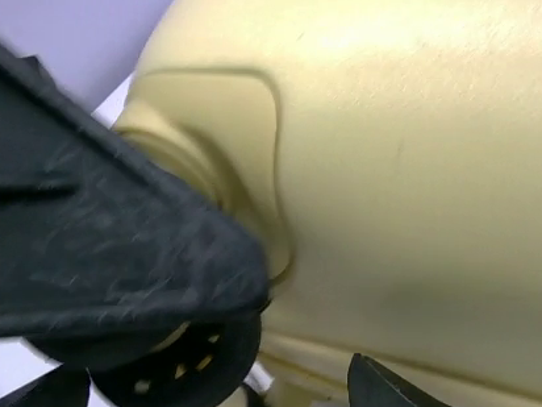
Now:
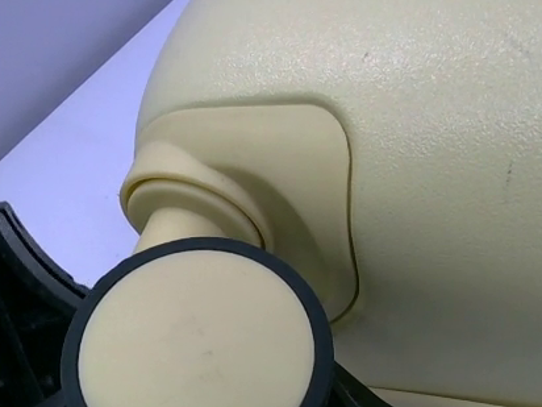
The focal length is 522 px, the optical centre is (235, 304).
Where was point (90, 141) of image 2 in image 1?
hidden
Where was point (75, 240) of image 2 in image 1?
hidden
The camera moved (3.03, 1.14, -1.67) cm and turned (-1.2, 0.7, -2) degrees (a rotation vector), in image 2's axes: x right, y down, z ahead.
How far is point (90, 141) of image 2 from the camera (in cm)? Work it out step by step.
Same point in image 1: hidden, so can't triangulate
Estimated depth ≈ 55.1 cm
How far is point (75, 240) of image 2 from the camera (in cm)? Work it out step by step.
Same point in image 1: hidden, so can't triangulate
Estimated depth ≈ 47.2 cm
